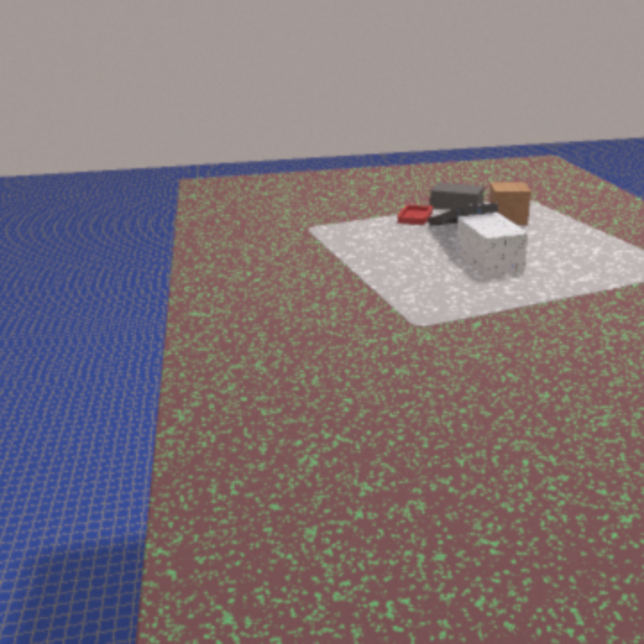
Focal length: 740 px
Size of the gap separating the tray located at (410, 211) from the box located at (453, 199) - 2.9 centimeters
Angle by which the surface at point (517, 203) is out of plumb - 0°
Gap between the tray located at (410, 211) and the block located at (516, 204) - 9.6 centimeters
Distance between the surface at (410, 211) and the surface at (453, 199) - 8.1 centimeters
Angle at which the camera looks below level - 25°
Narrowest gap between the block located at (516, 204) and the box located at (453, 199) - 2.6 centimeters
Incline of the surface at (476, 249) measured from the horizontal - 90°
